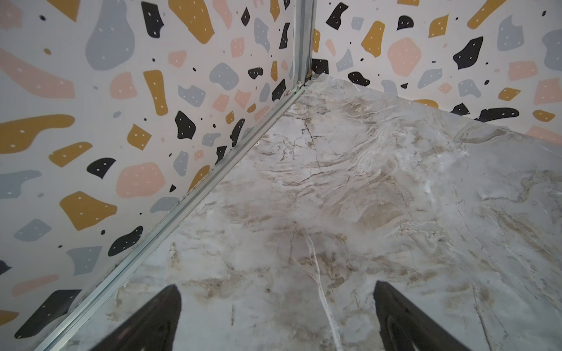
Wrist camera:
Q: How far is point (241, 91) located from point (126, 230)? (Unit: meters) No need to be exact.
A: About 0.27 m apart.
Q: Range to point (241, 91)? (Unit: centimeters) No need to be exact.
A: That's 36 cm.
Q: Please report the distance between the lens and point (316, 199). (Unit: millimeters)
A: Around 275 mm.
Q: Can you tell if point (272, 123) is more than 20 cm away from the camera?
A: Yes
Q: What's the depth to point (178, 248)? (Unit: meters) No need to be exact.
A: It's roughly 0.25 m from the lens.
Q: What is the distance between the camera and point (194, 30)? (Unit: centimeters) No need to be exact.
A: It's 25 cm away.
